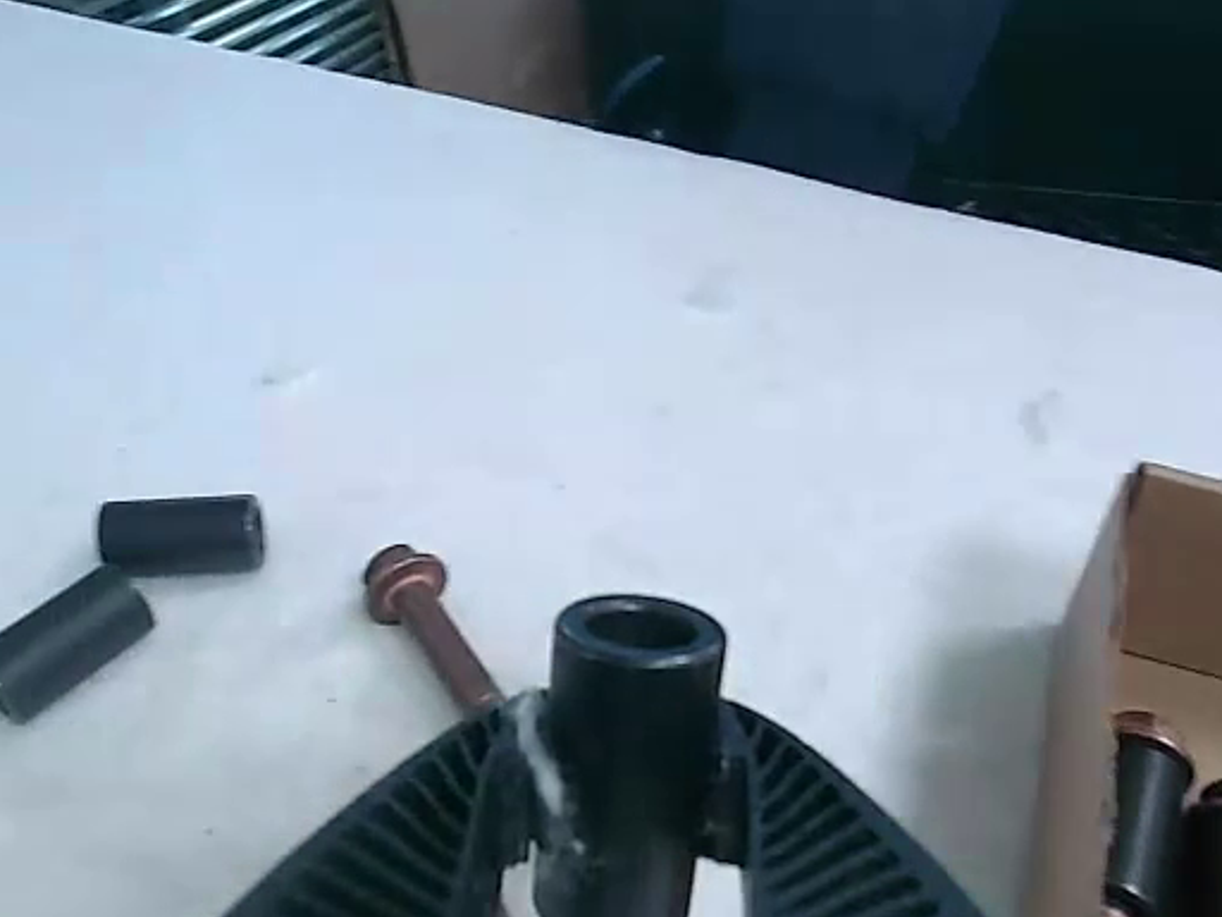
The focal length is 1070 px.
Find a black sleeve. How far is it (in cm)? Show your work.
Location: (636, 672)
Edge pixels: (538, 770), (717, 777)
Size in pixels = sqrt((717 - 538)^2 + (777 - 770)^2) = 179 px
Actual size ≈ 2.1 cm
Distance = focal length * actual size / size in pixels = 1070 * 2.1 / 179 = 12.6 cm
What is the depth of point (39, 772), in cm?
21.7
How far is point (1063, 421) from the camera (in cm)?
32.7
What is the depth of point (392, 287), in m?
0.350
